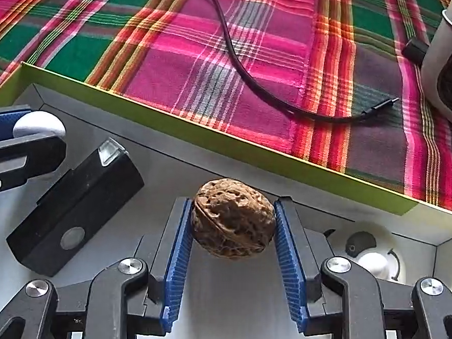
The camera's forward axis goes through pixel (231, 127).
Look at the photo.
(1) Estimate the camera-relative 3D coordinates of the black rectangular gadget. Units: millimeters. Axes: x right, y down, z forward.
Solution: (-59, 31, 111)
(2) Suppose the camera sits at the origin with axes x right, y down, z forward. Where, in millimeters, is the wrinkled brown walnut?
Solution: (1, 30, 101)
